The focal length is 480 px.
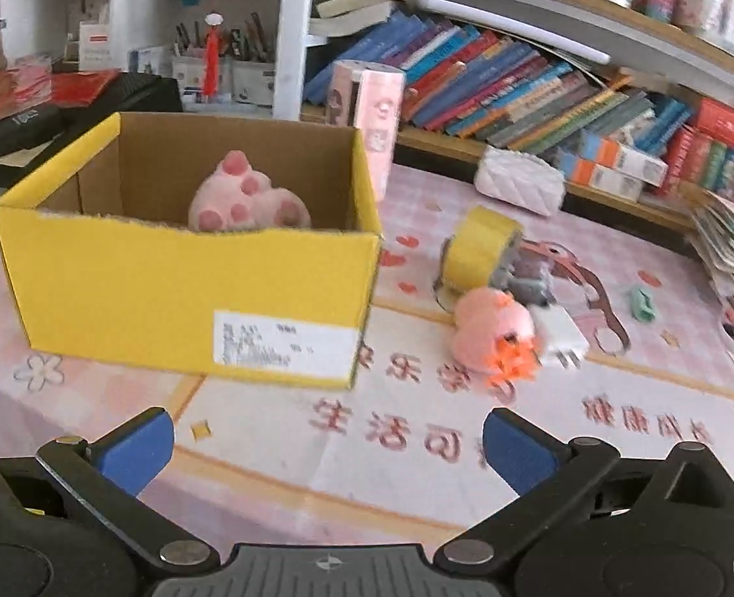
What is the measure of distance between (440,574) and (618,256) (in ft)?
2.128

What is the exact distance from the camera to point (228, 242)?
9.86 inches

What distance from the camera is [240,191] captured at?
397 mm

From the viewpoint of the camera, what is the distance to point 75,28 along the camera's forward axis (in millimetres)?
975

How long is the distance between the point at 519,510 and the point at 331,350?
9.39 inches

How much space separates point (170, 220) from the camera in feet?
1.520

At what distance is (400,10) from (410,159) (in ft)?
0.835

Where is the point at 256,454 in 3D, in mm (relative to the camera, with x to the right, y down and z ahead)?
(-64, 92, 269)

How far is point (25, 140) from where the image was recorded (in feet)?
1.823

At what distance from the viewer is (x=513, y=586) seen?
0.167 ft

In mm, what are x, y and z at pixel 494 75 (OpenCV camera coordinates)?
(210, -355, 695)

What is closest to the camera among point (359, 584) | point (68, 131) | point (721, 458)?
point (359, 584)

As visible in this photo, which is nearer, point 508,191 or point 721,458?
point 721,458

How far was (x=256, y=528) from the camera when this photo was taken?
0.772 feet

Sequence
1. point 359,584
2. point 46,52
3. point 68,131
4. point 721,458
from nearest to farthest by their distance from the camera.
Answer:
point 359,584
point 721,458
point 68,131
point 46,52

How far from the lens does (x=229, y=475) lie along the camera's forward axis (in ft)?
0.829

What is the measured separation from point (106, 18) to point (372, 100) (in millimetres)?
717

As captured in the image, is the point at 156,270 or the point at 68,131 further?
the point at 68,131

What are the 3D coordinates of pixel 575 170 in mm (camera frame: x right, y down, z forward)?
(329, -198, 688)

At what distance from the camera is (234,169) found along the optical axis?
39.9 centimetres

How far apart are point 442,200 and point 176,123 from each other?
0.359 meters

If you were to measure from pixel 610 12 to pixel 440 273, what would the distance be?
0.487 meters

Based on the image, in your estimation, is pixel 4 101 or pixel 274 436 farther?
pixel 4 101
